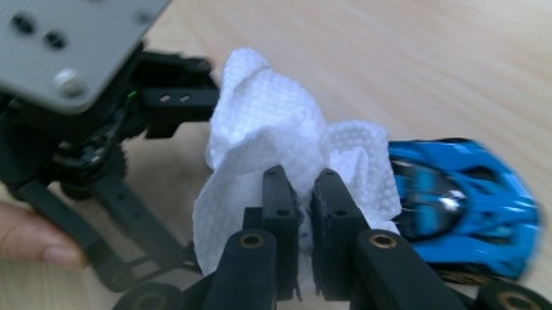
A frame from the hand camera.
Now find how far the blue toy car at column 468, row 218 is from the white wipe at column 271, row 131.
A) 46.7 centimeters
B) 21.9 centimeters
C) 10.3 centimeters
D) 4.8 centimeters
C
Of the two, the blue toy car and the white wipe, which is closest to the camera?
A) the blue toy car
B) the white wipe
B
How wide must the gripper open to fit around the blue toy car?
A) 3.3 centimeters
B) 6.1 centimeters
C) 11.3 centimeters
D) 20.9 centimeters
B
